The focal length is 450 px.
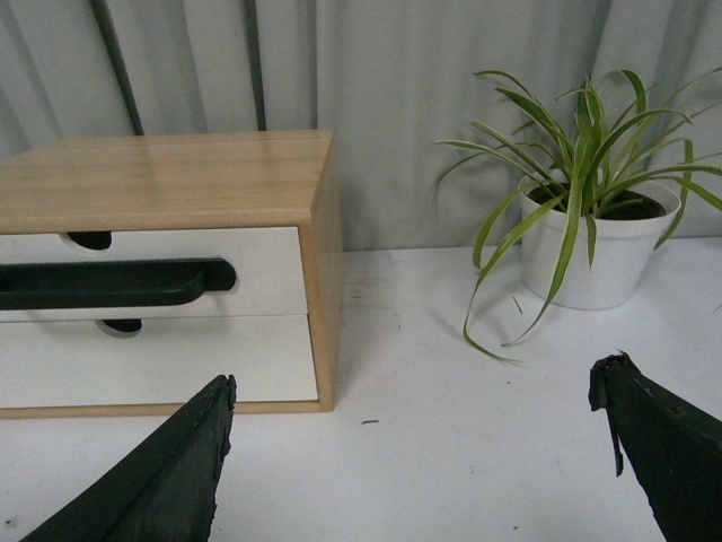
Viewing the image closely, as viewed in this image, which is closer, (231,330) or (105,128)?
(231,330)

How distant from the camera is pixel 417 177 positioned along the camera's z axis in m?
0.644

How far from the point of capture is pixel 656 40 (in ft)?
1.701

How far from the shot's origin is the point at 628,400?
0.091 metres

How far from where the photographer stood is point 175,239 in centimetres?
33.1

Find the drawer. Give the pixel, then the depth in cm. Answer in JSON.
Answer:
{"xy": [266, 271], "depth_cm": 34.6}

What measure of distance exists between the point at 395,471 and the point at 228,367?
0.171m

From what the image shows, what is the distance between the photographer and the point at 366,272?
661 mm

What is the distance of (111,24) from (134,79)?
0.212 feet

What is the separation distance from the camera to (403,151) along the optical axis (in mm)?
621

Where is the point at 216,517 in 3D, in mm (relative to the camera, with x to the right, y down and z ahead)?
(-113, 187, 346)

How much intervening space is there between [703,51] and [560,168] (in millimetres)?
201

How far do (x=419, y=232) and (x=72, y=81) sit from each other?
0.501 metres

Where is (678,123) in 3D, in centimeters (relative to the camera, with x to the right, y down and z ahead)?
(37.6, -18.1, 52.8)

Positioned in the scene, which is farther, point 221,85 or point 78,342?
point 221,85

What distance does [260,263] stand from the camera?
1.122 feet

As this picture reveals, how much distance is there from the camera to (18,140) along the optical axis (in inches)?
23.62
